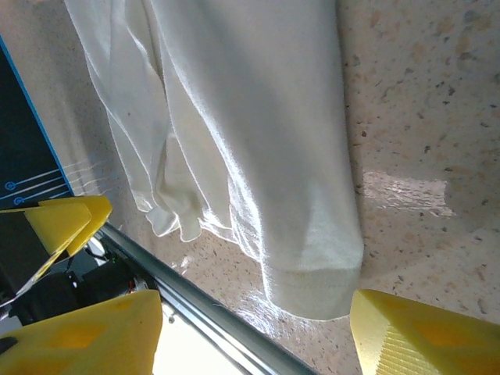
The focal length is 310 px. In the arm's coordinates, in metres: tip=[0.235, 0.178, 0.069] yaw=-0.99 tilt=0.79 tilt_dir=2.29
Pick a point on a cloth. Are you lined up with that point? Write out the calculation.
Cloth: at (221, 94)
Going straight down, the gripper lands at: (352, 221)
Gap right in the image: about -0.059 m
Gap up in the image: about 0.046 m
Image right, in the arm's axes = (cos(yaw), sin(yaw)) = (cos(-0.99), sin(-0.99)) = (0.549, -0.836)
Image up, in the arm's axes = (-sin(yaw), cos(yaw)) = (0.836, 0.549)
Move = gap right * image right + gap up * image up = -0.059 * (0.549, -0.836) + 0.046 * (0.836, 0.549) = (0.006, 0.075) m
Goal = tip + move = (0.235, 0.178) + (0.006, 0.075) = (0.241, 0.253) m
Distance to move = sqrt(0.006^2 + 0.075^2) = 0.075 m
Lined up (within 0.02 m)? 0.075 >= 0.02, so no
